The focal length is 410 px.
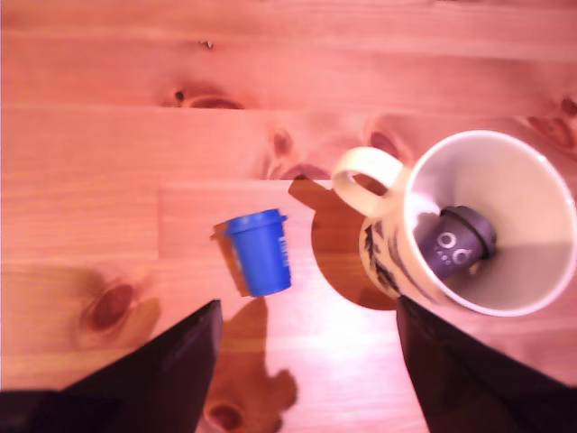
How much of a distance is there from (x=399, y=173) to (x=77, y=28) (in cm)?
22.0

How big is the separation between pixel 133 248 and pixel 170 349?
0.148m

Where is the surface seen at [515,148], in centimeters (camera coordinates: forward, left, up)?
(19.2, -10.5, 3.4)

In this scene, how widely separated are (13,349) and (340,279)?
0.177 meters

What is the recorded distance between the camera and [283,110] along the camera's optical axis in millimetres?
265

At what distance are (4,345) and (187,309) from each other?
9.2cm

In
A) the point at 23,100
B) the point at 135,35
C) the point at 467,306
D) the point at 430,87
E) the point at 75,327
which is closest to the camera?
the point at 467,306

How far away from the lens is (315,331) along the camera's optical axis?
23.4cm

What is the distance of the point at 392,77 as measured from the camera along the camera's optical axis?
28.4 centimetres

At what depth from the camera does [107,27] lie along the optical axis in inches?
10.23

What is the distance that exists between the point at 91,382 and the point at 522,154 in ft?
0.642

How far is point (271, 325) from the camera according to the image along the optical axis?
0.759 feet

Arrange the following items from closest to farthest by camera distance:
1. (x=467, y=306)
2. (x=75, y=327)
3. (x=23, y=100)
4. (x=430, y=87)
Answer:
(x=467, y=306), (x=75, y=327), (x=23, y=100), (x=430, y=87)

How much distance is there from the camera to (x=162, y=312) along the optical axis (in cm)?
22.4

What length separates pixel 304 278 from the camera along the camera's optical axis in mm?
241

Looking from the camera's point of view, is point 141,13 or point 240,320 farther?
point 141,13

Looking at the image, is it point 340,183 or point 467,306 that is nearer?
point 467,306

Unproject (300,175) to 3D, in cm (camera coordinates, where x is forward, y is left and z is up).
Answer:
(25.6, -0.6, 2.8)

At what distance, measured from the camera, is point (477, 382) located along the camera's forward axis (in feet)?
0.258

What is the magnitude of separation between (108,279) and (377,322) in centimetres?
15.4

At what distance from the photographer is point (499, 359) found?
0.086 m

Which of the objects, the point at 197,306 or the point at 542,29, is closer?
the point at 197,306

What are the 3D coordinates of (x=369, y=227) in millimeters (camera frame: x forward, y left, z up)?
(227, -44, -4)
